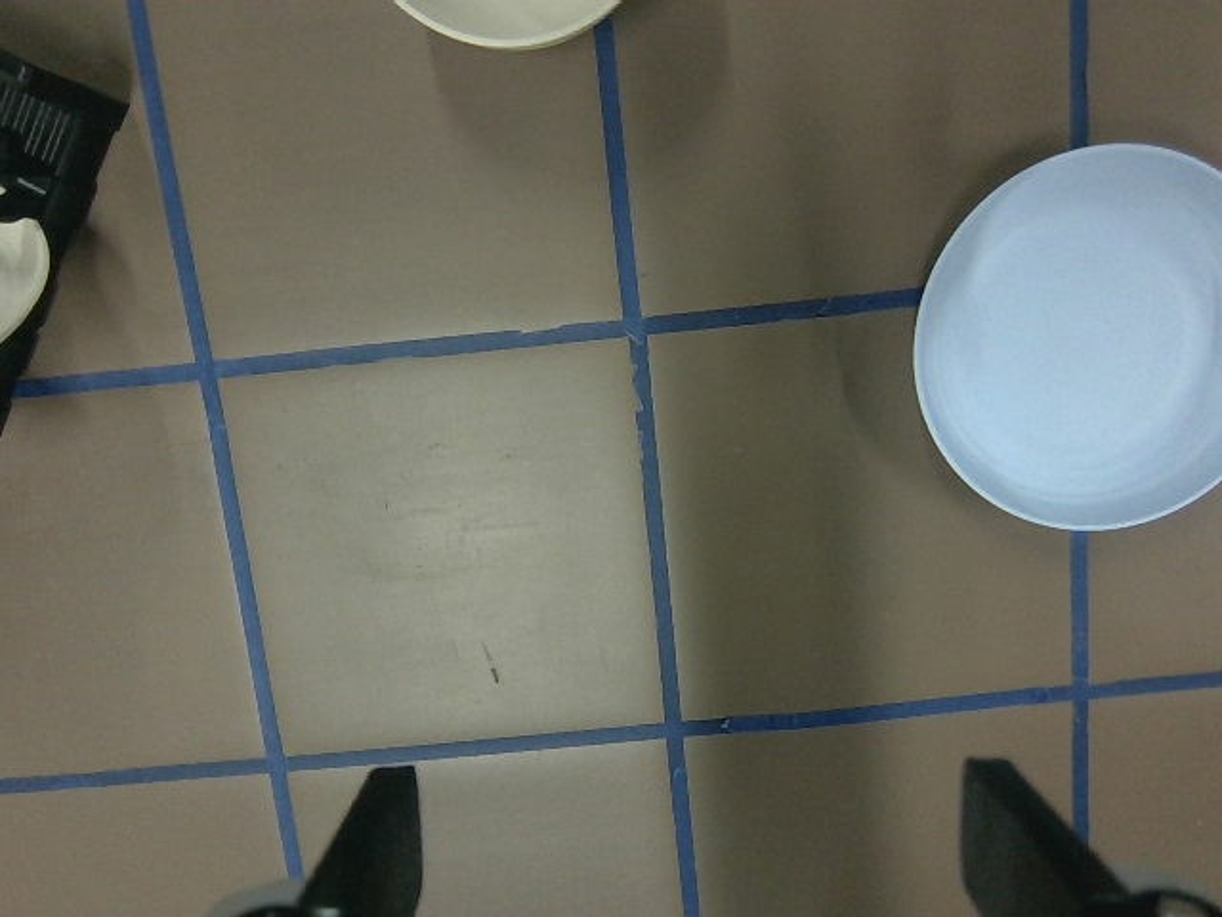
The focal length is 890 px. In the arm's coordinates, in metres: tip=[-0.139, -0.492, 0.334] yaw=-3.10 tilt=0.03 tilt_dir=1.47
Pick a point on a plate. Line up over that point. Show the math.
Plate: at (1066, 358)
Spot straight below the gripper: (645, 478)
Gap right in the picture ≈ 0.231 m
Gap up in the picture ≈ 0.062 m
Picture right, in the arm's axes = (cos(yaw), sin(yaw)) = (cos(-3.10), sin(-3.10)) = (-0.999, -0.042)
Picture up, in the arm's axes = (-sin(yaw), cos(yaw)) = (0.042, -0.999)
Move = gap right * picture right + gap up * picture up = 0.231 * (-0.999, -0.042) + 0.062 * (0.042, -0.999) = (-0.228, -0.072) m
Target = tip + move = (-0.139, -0.492) + (-0.228, -0.072) = (-0.367, -0.564) m
Length of the move = sqrt((-0.228)^2 + (-0.072)^2) = 0.239 m
Lined up already (within 0.02 m)? 0.239 >= 0.02, so no
